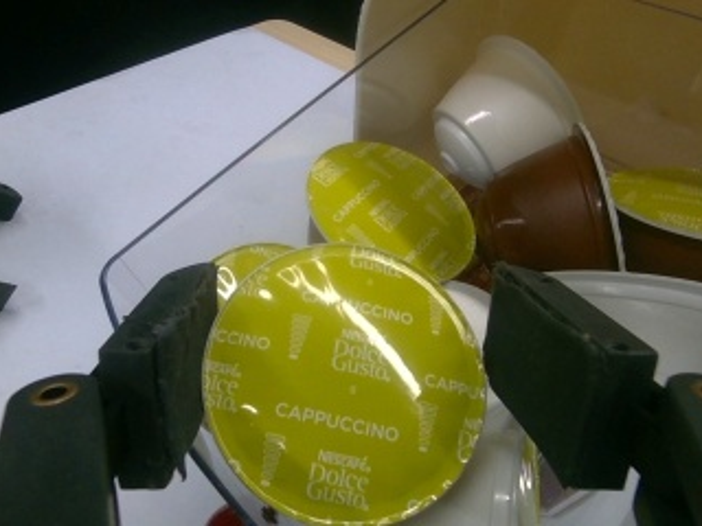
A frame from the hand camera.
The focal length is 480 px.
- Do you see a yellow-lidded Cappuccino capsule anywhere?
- Yes
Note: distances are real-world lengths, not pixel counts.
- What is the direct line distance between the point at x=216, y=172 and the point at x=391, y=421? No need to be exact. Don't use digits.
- Three hundred thirteen millimetres
